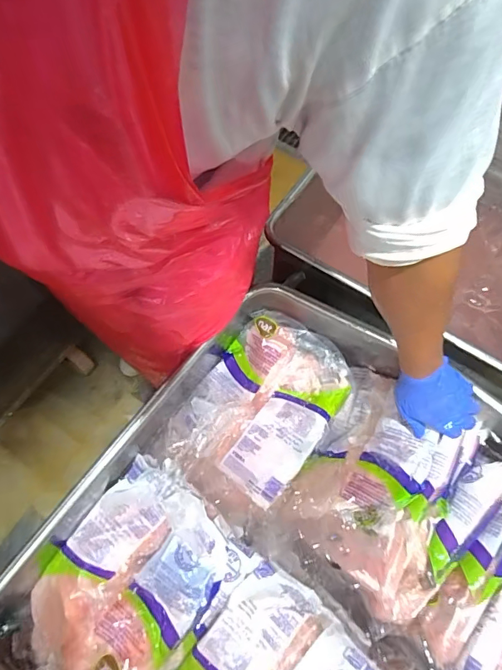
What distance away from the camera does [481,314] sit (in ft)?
3.497

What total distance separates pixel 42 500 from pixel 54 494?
0.034 metres

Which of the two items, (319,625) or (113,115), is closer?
(113,115)

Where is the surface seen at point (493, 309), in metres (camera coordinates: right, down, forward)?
(0.593, -0.063, 1.077)

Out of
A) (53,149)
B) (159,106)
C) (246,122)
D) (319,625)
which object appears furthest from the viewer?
(319,625)

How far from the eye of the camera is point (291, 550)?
0.653m

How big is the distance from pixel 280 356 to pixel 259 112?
0.545m

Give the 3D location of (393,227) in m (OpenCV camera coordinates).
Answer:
(0.103, -0.078, 0.319)

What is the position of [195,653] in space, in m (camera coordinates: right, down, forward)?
(-0.077, 0.439, 0.608)

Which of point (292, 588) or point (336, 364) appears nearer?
point (292, 588)

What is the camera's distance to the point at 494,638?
0.598 meters

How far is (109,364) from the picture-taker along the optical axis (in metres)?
1.405

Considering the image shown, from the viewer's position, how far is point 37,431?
1.289m

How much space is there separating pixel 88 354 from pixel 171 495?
73.2 cm

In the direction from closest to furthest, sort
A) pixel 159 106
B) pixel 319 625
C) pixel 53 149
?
1. pixel 159 106
2. pixel 53 149
3. pixel 319 625

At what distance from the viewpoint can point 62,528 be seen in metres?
0.642

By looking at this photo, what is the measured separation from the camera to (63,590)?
62.4 cm

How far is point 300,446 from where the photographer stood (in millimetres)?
710

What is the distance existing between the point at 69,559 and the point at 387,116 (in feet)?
2.256

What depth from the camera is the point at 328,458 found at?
0.727m

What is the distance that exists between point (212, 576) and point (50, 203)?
1.847 feet

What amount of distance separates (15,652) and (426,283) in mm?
706
